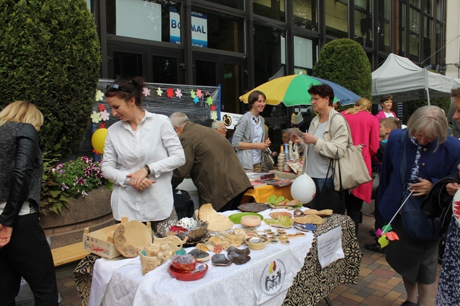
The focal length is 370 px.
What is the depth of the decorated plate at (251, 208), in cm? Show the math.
Edge pixels: (238, 206), (269, 208)
Real size ≈ 26.1 cm
Apparent size = √((269 − 238)² + (208 − 206)²) = 31 px
Distance = focal length × real size ÷ apparent size = 370 × 26.1 ÷ 31 = 311.5 cm
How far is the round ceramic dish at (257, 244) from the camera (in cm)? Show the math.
Edge pixels: (245, 241), (267, 241)
Real size ≈ 13.7 cm
Apparent size = 267 − 245 = 22 px
Distance = focal length × real size ÷ apparent size = 370 × 13.7 ÷ 22 = 230.4 cm
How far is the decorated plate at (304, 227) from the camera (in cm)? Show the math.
Edge pixels: (294, 226), (315, 226)
Real size ≈ 15.3 cm
Apparent size = 315 − 294 = 21 px
Distance = focal length × real size ÷ apparent size = 370 × 15.3 ÷ 21 = 269.6 cm
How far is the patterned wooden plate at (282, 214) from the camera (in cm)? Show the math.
Edge pixels: (269, 215), (291, 214)
Real size ≈ 17.2 cm
Apparent size = √((291 − 269)² + (215 − 214)²) = 22 px
Distance = focal length × real size ÷ apparent size = 370 × 17.2 ÷ 22 = 289.3 cm
